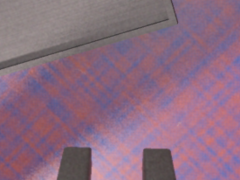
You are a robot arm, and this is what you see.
> How far off is the surface at [19, 131] from whoever took this picture? Reply in plain English.
Roughly 13.6 inches.
> What's the camera's distance to the surface at [97, 177]? Reply in plain English.
Around 13.6 inches.
> depth of the surface at [224, 127]
Reply in plain English.
Close to 12.7 inches.
> Find the distance between the surface at [182, 144] and the camera. Reply in plain English.
13.0 inches or so.
